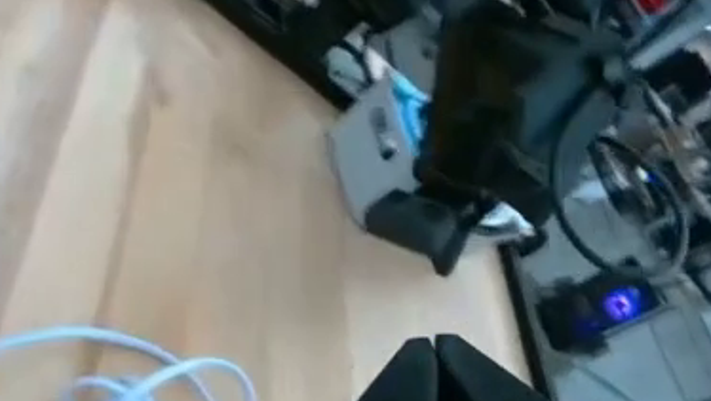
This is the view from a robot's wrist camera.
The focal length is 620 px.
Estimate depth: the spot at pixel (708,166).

171.0 inches

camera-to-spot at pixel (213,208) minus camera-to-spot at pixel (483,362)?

13.2 inches

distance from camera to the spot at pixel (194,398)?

12.9 inches

